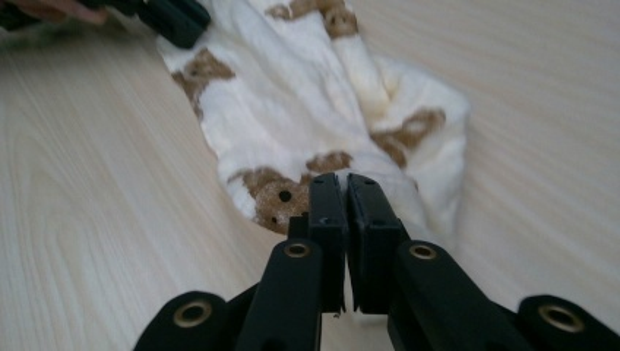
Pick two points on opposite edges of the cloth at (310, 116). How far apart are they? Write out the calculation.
Real span ≈ 16.4 cm
Endpoints: (194, 106), (463, 130)
Apparent span = √((463 - 194)² + (130 - 106)²) = 270 px
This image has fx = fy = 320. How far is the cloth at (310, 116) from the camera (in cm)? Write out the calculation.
Depth = focal length · real span / apparent span = 320 · 16.4 / 270 = 19.4 cm
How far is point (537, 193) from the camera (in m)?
0.163
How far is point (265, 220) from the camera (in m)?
0.162
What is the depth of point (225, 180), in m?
0.173
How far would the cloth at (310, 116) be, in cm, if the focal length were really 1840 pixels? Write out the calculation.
Depth = focal length · real span / apparent span = 1840 · 16.4 / 270 = 111.8 cm
